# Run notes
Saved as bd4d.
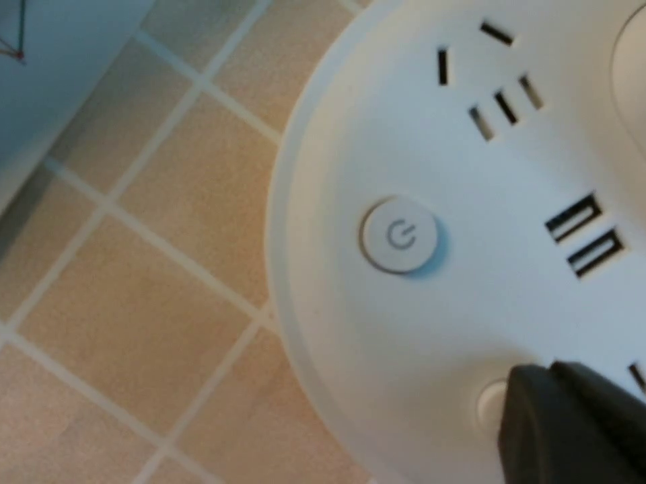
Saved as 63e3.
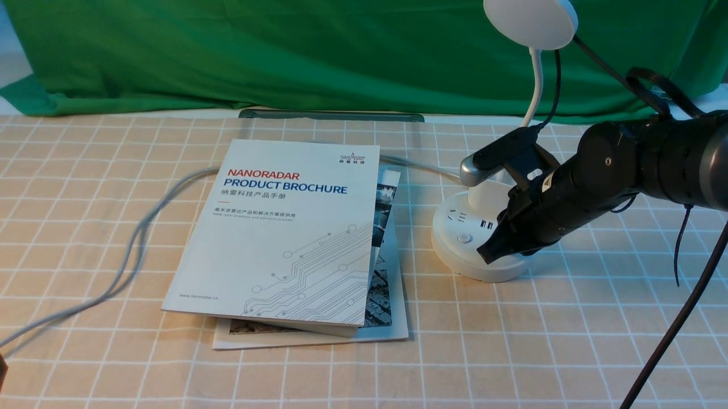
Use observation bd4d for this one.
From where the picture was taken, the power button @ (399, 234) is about 12cm away.
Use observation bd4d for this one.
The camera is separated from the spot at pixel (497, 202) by 13cm.
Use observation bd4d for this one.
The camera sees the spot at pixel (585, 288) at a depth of 13cm.
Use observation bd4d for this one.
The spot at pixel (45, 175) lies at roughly 15cm from the camera.
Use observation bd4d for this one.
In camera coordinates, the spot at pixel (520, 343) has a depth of 13cm.
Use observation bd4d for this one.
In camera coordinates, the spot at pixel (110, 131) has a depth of 15cm.
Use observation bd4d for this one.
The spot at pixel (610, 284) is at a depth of 13cm.
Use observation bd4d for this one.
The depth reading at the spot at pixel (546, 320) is 13cm.
